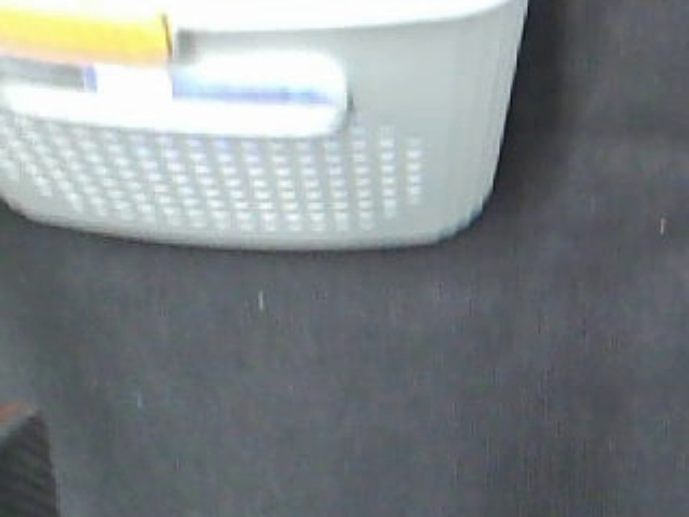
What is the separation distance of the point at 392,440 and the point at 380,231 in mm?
89

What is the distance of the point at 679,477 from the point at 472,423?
0.089 metres

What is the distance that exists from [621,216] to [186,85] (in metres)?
0.218

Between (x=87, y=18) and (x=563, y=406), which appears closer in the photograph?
(x=87, y=18)

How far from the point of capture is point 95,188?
1.471 feet

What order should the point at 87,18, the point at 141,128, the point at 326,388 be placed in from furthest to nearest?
the point at 326,388 → the point at 141,128 → the point at 87,18

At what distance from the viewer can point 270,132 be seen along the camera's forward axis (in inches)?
14.95

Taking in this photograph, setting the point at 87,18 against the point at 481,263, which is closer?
the point at 87,18

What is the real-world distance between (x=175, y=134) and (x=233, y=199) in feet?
0.176

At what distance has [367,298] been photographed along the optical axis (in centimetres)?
47.9

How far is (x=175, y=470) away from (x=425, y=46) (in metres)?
0.219

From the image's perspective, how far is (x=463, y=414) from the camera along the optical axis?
1.494ft

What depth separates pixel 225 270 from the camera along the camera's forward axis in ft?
1.608

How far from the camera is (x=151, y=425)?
46.4 cm

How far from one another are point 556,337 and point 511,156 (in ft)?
0.307

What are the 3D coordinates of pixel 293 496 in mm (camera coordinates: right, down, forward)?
(-20, 97, 448)

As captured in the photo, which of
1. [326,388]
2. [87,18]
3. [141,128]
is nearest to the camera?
[87,18]

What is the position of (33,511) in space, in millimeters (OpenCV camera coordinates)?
(-32, 27, 120)

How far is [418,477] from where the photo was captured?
44.7 centimetres

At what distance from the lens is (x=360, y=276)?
19.06 inches

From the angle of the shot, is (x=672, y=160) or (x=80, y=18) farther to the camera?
(x=672, y=160)

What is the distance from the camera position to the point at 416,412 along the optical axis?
18.01 inches

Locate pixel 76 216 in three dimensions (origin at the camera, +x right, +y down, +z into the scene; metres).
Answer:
(-0.115, -0.019, 0.482)
